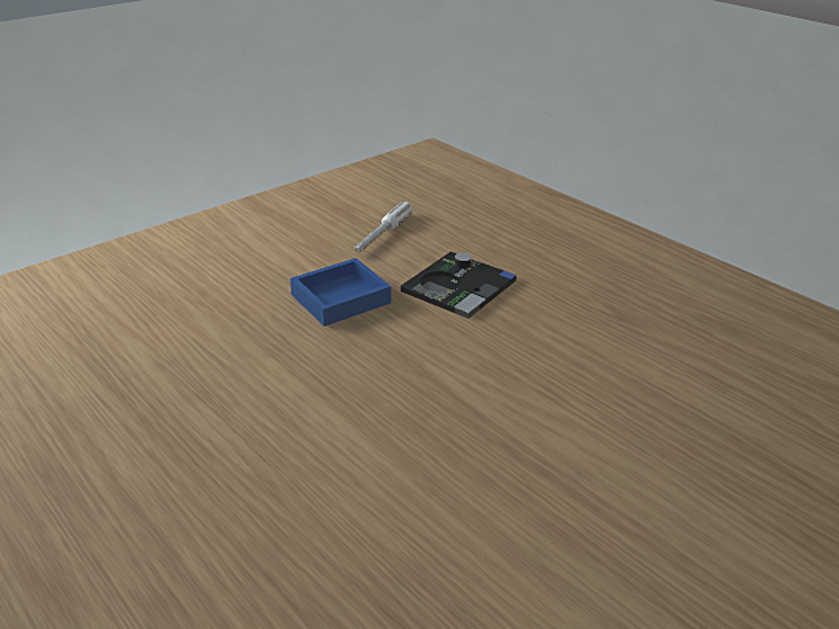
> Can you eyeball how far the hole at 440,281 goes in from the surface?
0.6 cm
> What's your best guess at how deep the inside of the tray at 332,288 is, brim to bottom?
1.5 cm
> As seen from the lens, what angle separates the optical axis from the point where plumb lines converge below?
57 deg
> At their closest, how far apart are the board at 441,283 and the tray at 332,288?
2.1 cm
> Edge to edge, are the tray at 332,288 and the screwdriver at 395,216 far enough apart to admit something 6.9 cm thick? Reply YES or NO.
NO
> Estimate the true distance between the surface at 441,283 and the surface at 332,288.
12.4 cm
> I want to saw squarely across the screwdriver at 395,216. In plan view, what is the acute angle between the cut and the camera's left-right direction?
26 deg
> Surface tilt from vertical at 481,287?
88 deg
